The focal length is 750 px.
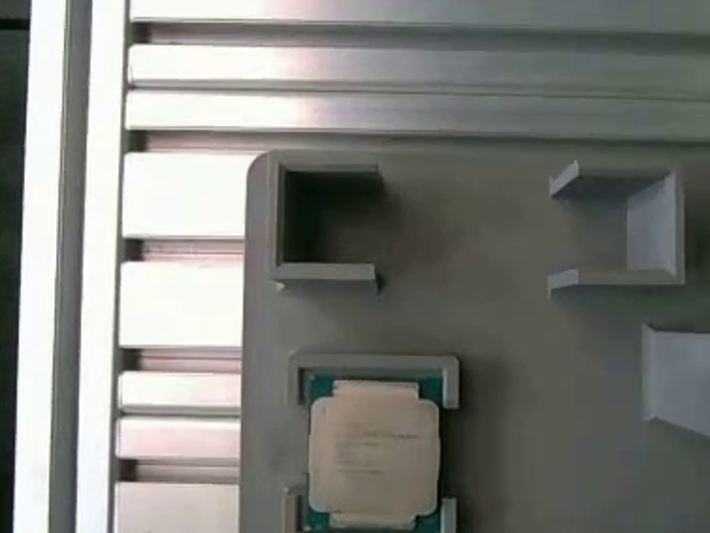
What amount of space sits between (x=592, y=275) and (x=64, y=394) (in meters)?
0.19

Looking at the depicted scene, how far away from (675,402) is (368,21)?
171mm

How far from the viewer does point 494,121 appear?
0.27 meters

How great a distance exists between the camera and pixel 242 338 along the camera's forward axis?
26.6 cm

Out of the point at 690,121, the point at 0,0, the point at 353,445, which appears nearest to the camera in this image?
the point at 353,445

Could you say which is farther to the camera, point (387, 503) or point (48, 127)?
point (48, 127)

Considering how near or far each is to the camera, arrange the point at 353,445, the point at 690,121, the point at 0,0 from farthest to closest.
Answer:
the point at 0,0
the point at 690,121
the point at 353,445

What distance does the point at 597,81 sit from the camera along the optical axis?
0.894ft

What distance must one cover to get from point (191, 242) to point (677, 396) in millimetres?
176

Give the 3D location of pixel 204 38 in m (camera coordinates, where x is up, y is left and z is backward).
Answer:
(0.084, 0.056, -0.283)

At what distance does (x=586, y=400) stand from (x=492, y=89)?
11.7cm

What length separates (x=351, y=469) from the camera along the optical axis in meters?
0.24

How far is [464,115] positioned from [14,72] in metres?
1.09

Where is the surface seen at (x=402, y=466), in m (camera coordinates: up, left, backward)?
(-0.066, -0.016, -0.244)

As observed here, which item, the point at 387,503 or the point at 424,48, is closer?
the point at 387,503

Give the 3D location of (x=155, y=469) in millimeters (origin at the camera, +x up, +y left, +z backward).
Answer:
(-74, 72, -273)

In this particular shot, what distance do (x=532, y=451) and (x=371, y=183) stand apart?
10.8cm

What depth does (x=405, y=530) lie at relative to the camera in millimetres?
248

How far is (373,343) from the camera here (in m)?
0.26

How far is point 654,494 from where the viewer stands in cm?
25.5

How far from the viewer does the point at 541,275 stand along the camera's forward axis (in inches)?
10.30

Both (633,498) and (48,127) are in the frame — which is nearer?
(633,498)

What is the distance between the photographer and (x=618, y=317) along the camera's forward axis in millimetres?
259
